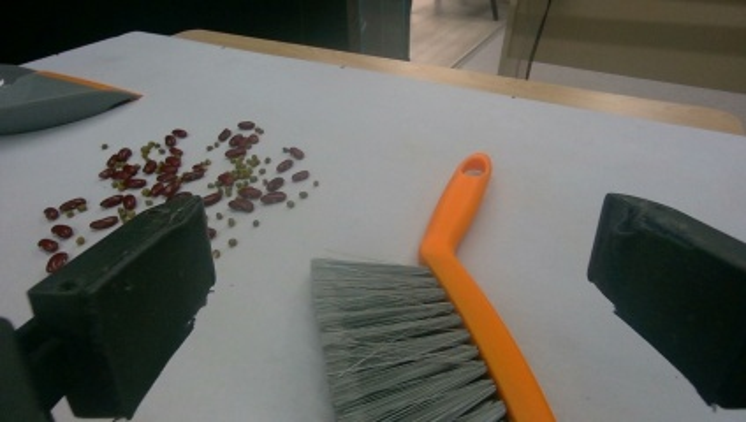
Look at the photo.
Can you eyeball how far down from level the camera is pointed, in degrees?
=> 40°
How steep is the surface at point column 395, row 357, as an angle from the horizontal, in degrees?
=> 7°
